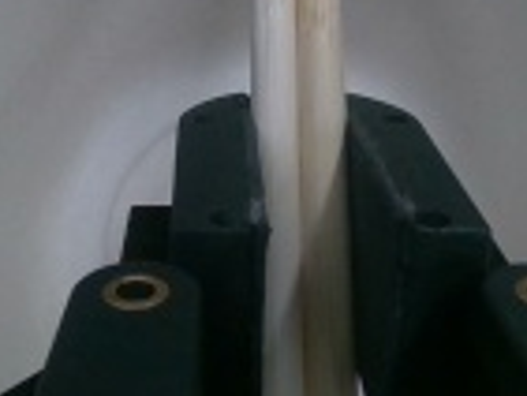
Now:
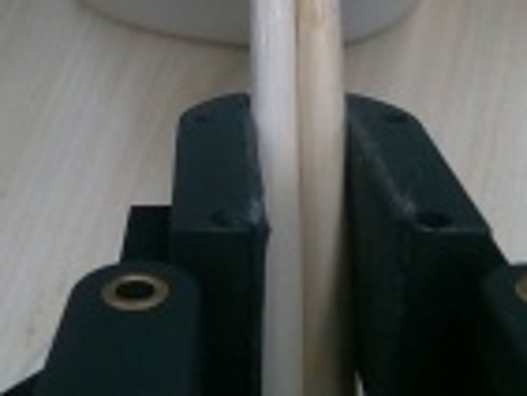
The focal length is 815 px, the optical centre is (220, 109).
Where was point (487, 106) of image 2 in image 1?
out of view
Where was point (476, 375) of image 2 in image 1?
on the gripper
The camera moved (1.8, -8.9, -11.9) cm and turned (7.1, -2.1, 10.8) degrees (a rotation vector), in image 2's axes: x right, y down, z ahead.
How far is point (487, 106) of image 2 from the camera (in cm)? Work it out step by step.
Match in image 1: out of view, so can't triangulate
Estimated depth: about 31.7 cm
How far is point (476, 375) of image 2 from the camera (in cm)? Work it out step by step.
Match in image 1: it moves with the camera, so can't triangulate
Estimated depth: about 7.6 cm
